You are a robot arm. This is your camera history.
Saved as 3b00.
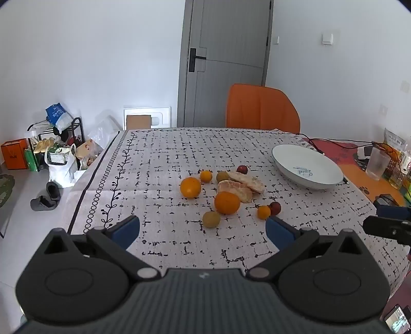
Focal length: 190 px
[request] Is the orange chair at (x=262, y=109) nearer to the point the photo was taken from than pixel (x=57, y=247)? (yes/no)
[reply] No.
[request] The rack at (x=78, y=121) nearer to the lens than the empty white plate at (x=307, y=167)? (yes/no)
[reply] No.
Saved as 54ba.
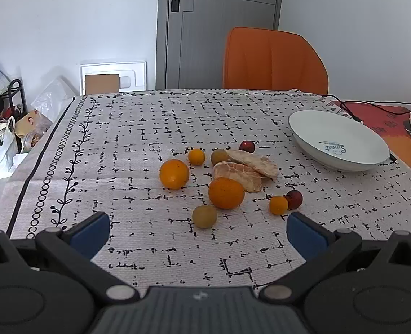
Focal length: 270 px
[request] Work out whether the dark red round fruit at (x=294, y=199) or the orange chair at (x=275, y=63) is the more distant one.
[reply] The orange chair.
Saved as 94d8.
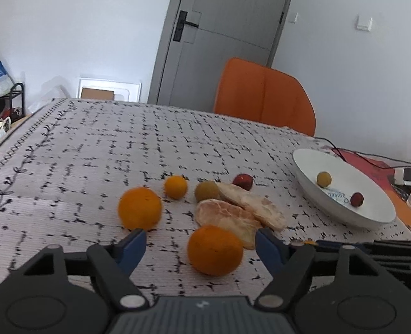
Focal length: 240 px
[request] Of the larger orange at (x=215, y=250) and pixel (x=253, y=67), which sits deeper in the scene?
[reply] Pixel (x=253, y=67).
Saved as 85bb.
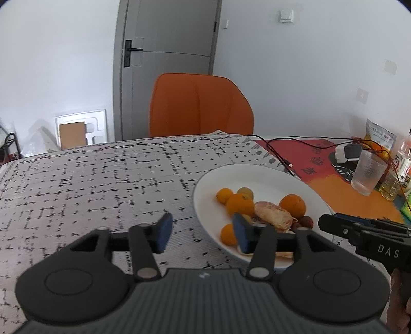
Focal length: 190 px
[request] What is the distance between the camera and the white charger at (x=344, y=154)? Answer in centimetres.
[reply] Approx. 49.5 cm.
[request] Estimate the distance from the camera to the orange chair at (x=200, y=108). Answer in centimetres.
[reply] Approx. 77.8 cm.
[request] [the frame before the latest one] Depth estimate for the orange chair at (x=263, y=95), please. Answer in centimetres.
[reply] Approx. 87.6 cm.
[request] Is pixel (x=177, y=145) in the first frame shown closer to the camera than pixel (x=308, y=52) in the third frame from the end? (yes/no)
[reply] Yes.
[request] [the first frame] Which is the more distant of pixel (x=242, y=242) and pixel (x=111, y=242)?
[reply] Pixel (x=242, y=242).
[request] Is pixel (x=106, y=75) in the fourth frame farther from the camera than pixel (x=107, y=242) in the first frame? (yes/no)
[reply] Yes.
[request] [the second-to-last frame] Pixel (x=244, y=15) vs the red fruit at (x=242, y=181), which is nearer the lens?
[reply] The red fruit at (x=242, y=181).
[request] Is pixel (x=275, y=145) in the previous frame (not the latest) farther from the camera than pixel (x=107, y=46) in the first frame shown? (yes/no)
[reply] No.
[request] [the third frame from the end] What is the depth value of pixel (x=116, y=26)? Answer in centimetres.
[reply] Approx. 153.0 cm.
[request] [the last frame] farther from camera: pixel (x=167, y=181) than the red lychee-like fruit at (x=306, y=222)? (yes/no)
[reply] Yes.
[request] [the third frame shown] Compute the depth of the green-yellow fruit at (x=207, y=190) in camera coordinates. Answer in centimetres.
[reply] Approx. 24.4 cm.
